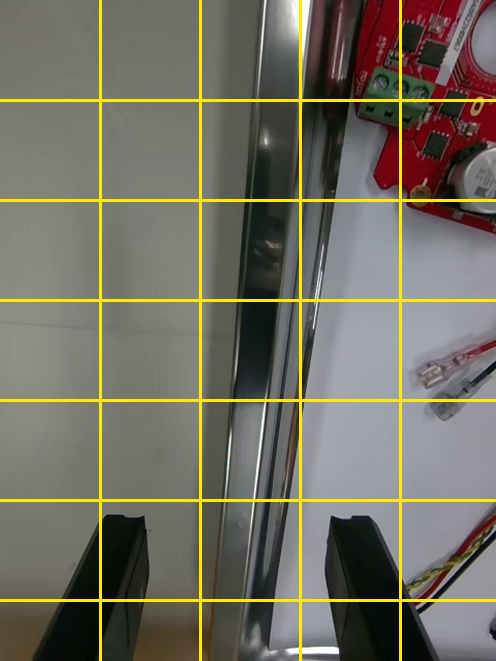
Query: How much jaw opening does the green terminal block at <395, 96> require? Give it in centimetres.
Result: About 1.5 centimeters
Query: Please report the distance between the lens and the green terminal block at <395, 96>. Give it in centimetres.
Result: About 9.9 centimeters
